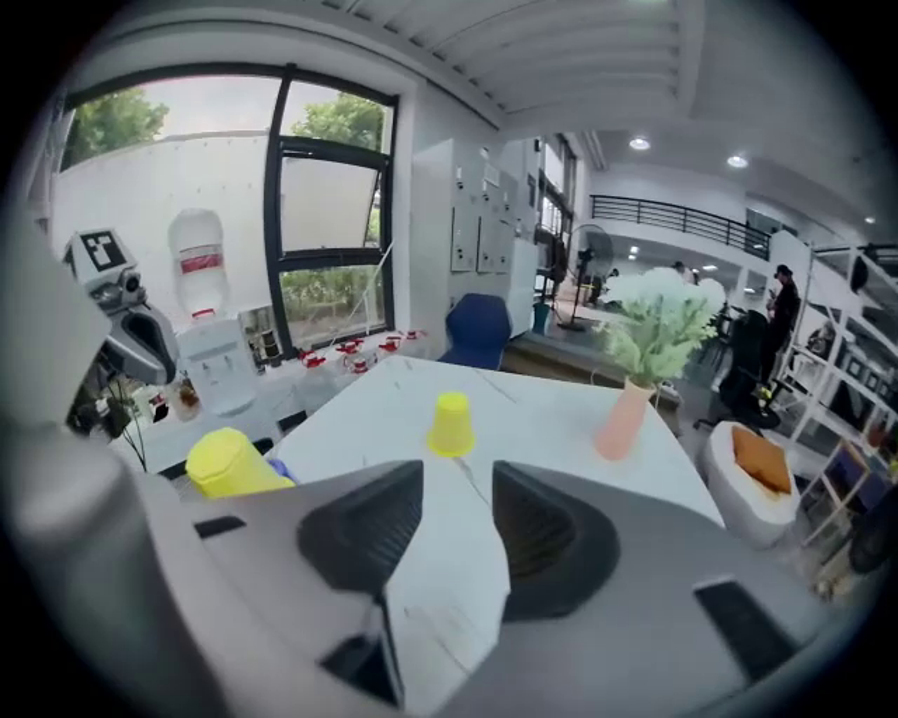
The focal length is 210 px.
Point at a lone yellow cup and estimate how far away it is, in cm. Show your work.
Location: (452, 424)
Opposite edges: (432, 424), (470, 424)
Apparent size = 470 − 432 = 38 px
Actual size ≈ 5.3 cm
Depth = focal length × actual size ÷ apparent size = 210 × 5.3 ÷ 38 = 29.3 cm
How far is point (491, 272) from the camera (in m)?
1.70
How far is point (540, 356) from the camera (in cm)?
211.0
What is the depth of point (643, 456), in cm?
26.9
